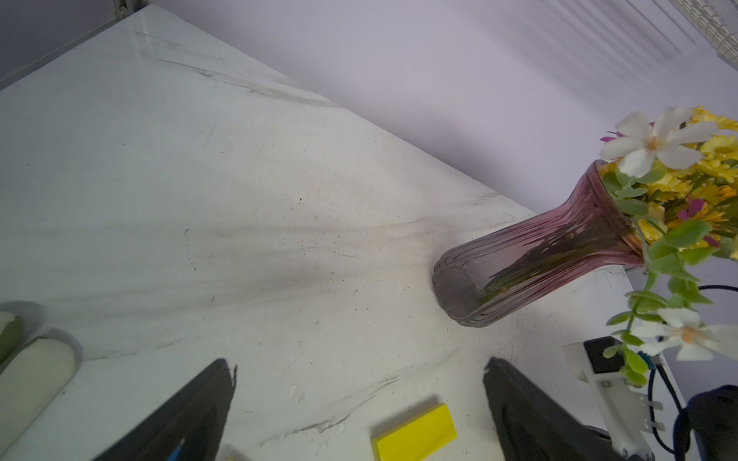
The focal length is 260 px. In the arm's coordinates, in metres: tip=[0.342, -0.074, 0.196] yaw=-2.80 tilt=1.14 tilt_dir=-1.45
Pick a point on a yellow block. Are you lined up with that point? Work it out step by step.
Yellow block: at (411, 442)
Spot straight below the gripper: (275, 404)
Error right in the image ≈ 0.136 m
Error up in the image ≈ -0.028 m
Image right, in the arm's axes = (cos(yaw), sin(yaw)) = (cos(-2.80), sin(-2.80)) = (-0.942, -0.335)
Image up, in the arm's axes = (-sin(yaw), cos(yaw)) = (0.335, -0.942)
Move = error right × image right + error up × image up = 0.136 × (-0.942, -0.335) + (-0.028) × (0.335, -0.942) = (-0.137, -0.019) m
New position = tip + move = (0.342, -0.074) + (-0.137, -0.019) = (0.205, -0.093) m
Distance to move = √((-0.137)² + (-0.019)²) = 0.138 m
Lined up (within 0.02 m)? 0.138 ≥ 0.02, so no
